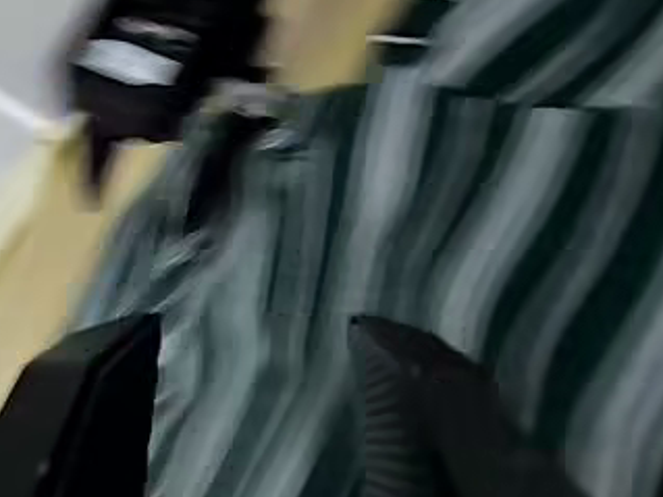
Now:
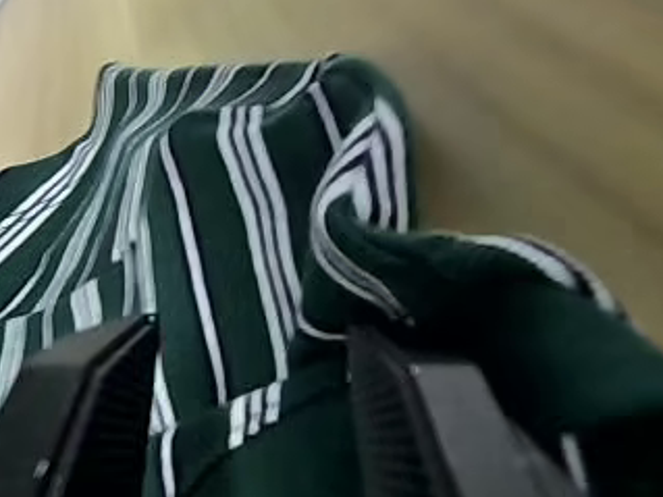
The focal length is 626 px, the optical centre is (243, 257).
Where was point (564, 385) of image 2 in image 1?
on the gripper
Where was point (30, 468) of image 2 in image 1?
on the gripper
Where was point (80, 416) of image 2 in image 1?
on the gripper
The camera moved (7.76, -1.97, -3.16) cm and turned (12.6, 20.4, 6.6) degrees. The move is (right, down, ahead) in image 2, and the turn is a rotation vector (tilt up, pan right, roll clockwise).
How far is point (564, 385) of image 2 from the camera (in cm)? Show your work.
Same point in image 1: it moves with the camera, so can't triangulate
Depth ≈ 8.6 cm
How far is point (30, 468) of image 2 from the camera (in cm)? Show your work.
Same point in image 1: it moves with the camera, so can't triangulate
Depth ≈ 6.2 cm
